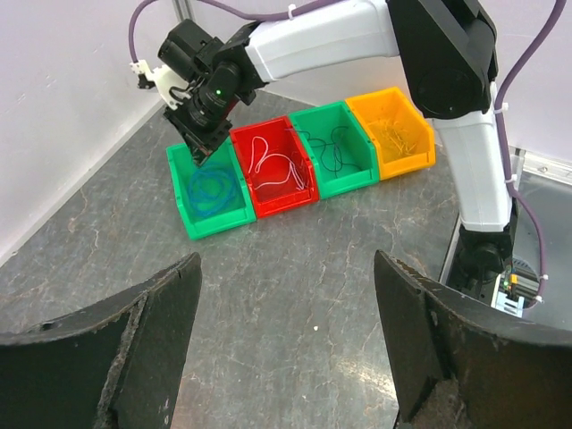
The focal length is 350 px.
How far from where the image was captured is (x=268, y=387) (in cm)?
50.3

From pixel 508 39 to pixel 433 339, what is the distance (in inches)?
26.50

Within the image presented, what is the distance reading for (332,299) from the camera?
0.569m

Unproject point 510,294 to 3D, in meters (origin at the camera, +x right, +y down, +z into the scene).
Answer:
(0.355, 0.128, 0.562)

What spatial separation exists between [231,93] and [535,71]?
52.8 cm

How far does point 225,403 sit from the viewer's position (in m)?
0.493

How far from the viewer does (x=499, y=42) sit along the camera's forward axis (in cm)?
58.8

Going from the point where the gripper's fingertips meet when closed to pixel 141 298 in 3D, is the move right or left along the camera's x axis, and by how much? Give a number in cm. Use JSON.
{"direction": "left", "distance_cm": 3.8}

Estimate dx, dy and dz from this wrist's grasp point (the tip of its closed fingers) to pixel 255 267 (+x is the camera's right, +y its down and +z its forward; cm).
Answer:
(-6.0, 7.1, 45.6)

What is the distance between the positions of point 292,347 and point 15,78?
2.048 ft

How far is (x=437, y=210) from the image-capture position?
0.654 meters

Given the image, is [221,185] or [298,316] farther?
[221,185]

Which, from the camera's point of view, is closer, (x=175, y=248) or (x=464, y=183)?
(x=464, y=183)

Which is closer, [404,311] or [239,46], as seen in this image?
[404,311]

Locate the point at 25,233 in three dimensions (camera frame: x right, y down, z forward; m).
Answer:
(-0.505, 0.035, 0.658)

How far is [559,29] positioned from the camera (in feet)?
1.769

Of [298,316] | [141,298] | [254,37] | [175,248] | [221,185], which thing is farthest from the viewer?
[221,185]

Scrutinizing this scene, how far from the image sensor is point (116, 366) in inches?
3.04

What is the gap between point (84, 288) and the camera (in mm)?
595

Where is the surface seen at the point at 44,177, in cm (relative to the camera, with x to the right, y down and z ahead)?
(-47.9, -7.4, 67.2)

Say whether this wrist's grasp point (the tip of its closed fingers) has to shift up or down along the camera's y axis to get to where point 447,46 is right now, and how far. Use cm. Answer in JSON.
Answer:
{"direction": "up", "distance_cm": 16.1}

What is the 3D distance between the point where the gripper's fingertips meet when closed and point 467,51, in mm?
270

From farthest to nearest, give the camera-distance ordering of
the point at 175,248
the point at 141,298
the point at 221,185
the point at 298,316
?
the point at 221,185, the point at 175,248, the point at 298,316, the point at 141,298

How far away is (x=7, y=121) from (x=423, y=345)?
73.3cm

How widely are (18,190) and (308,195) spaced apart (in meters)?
0.534

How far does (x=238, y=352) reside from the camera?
530 mm

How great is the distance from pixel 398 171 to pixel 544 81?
0.946 ft
